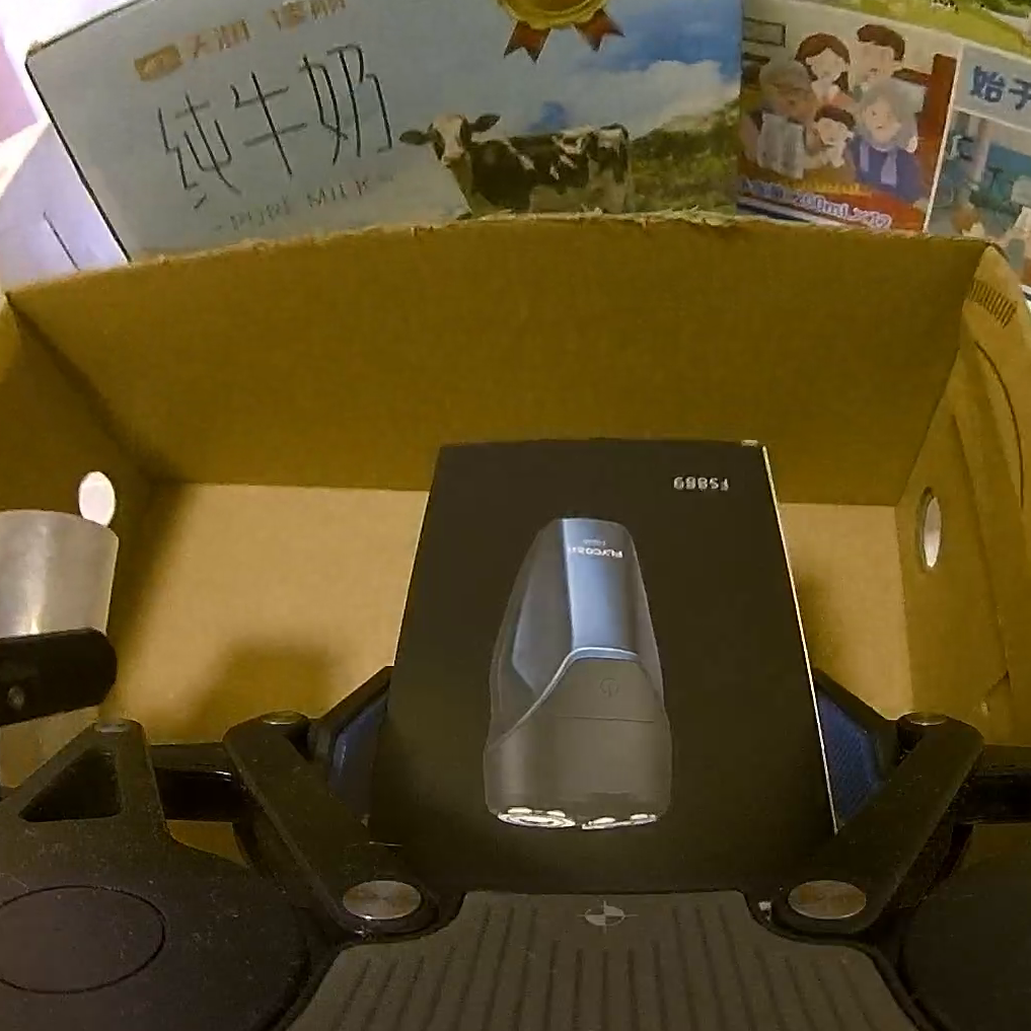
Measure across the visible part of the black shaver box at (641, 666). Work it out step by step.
Actual span ≈ 6.7 cm
Endpoints: (395, 666), (808, 666)
Span in the image = 808 − 395 = 413 px
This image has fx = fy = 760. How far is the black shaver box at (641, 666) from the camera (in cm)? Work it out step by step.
Distance = focal length × actual span / span in the image = 760 × 6.7 / 413 = 12.3 cm
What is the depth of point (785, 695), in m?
0.114
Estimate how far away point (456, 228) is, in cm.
18.5
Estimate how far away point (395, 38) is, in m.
0.224
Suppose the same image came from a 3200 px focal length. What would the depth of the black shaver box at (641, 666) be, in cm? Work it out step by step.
Distance = focal length × actual span / span in the image = 3200 × 6.7 / 413 = 51.9 cm
